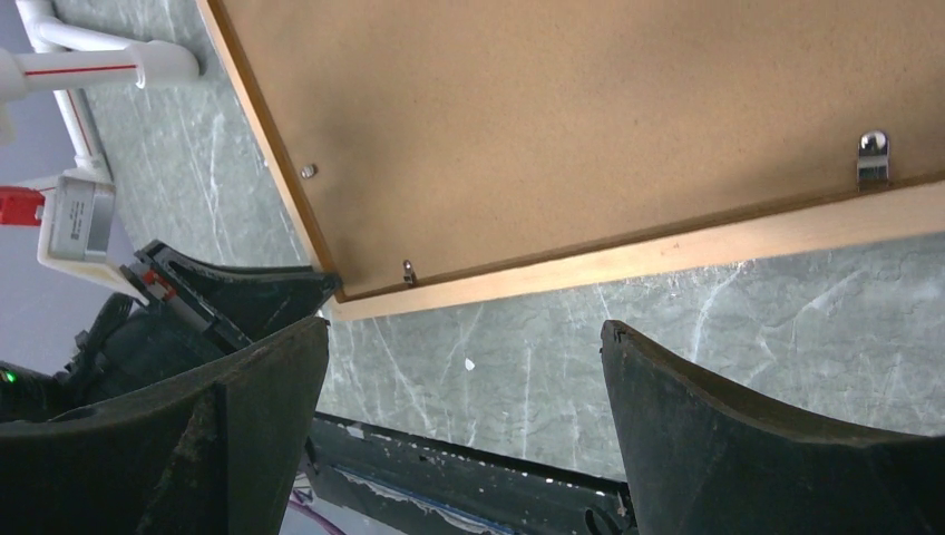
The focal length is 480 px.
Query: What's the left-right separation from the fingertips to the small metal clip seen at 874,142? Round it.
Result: right 13 centimetres
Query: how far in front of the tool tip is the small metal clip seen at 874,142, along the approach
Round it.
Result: around 5 centimetres
